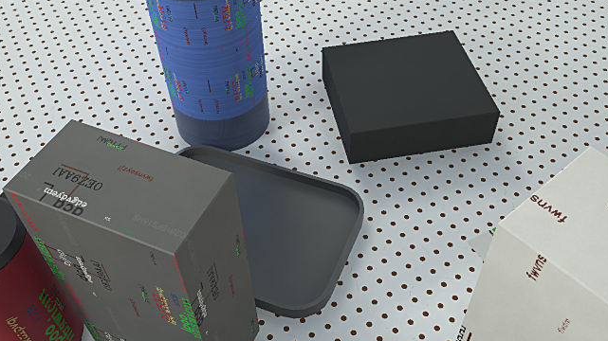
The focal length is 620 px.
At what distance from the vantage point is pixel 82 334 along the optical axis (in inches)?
17.05

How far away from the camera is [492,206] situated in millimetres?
508

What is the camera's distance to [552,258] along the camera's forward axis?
252mm

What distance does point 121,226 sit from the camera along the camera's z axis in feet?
0.953

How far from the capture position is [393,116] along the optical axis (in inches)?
20.80

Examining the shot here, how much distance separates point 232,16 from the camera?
1.520ft

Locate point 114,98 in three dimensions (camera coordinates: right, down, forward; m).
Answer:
(-0.188, -0.072, 0.612)

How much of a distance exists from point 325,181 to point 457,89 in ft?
0.482

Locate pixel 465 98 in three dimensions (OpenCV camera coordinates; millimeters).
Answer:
(141, -62, 541)

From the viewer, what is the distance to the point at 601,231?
0.854ft

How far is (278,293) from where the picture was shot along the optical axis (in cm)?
45.4

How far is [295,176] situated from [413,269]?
0.419 ft

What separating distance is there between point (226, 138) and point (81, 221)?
25.8 cm

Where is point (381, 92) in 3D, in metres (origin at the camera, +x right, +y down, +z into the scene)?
(0.069, -0.069, 0.549)

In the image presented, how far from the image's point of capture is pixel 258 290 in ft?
1.497
